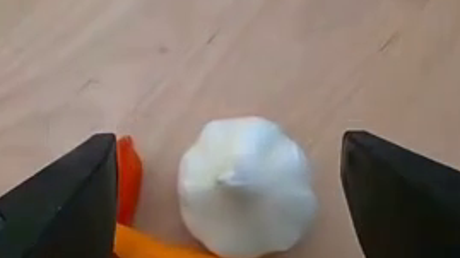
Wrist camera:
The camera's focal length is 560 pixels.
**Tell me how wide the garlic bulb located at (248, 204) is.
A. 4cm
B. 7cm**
A.

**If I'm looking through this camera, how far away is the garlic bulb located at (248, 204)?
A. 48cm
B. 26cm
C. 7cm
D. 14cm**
D.

